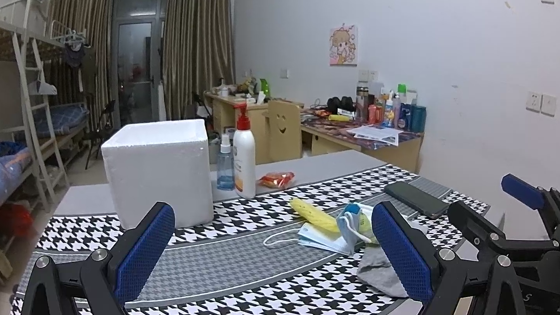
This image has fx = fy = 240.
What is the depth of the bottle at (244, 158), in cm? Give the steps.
Physical span: about 19.6 cm
Edges: (243, 104), (245, 197)
Span in the image = sqrt((245 - 243)^2 + (197 - 104)^2) = 93 px
Distance from the camera = focal length * physical span / span in the image = 240 * 19.6 / 93 = 50.6 cm
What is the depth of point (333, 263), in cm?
30.5
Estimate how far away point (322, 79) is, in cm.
196.3
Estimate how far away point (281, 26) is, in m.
2.46
